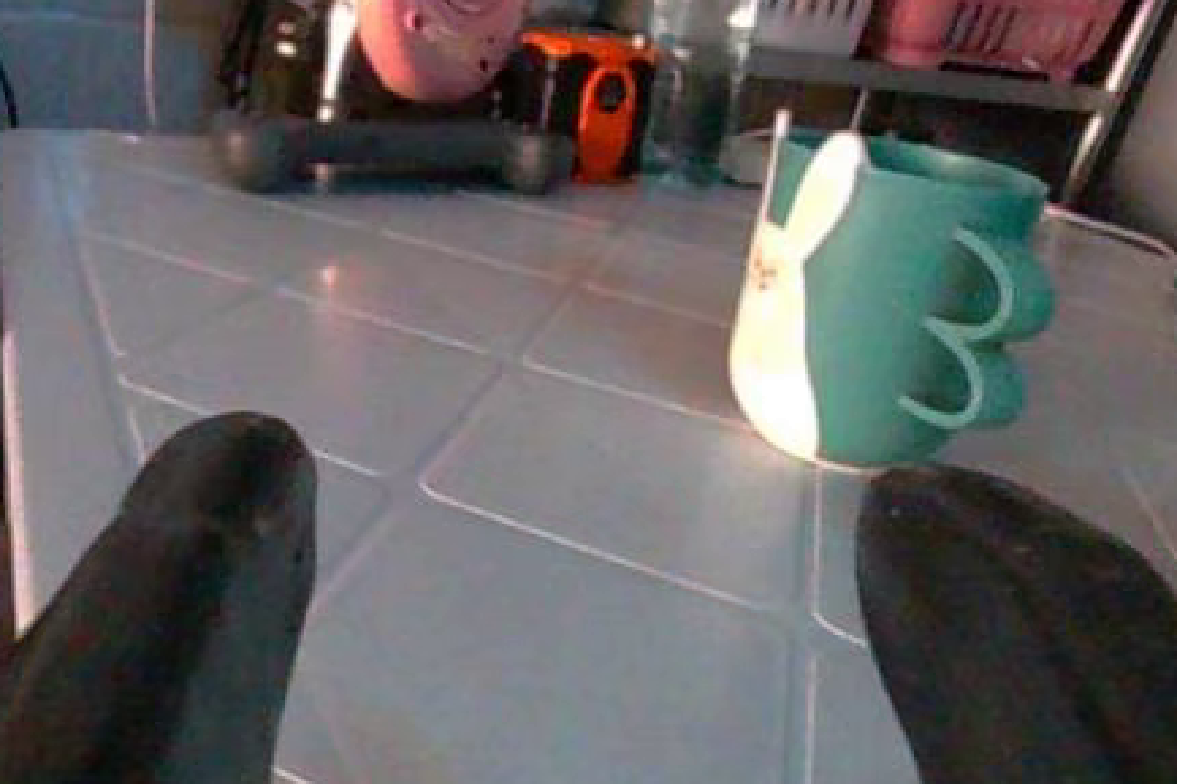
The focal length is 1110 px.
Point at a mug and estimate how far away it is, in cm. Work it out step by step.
Location: (880, 302)
Opposite edges: (743, 275), (1029, 338)
Size in pixels = √((1029 − 743)² + (338 − 275)²) = 293 px
Real size ≈ 8.9 cm
Depth = focal length × real size ÷ size in pixels = 1110 × 8.9 ÷ 293 = 33.7 cm
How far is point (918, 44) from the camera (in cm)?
89.6
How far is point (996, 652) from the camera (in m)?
0.08
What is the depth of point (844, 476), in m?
0.35
